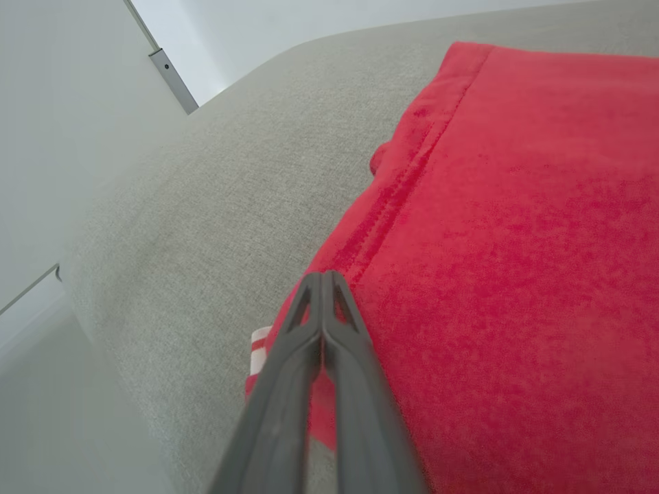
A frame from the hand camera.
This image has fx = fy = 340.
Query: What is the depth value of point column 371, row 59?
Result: 33.1 centimeters or so.
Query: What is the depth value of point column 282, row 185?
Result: 23.2 centimeters or so.
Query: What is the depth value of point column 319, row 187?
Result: 21.0 centimeters or so.
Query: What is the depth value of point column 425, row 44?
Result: 30.8 centimeters or so.
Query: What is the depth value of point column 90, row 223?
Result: 36.7 centimeters or so.
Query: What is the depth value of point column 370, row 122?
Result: 23.9 centimeters or so.
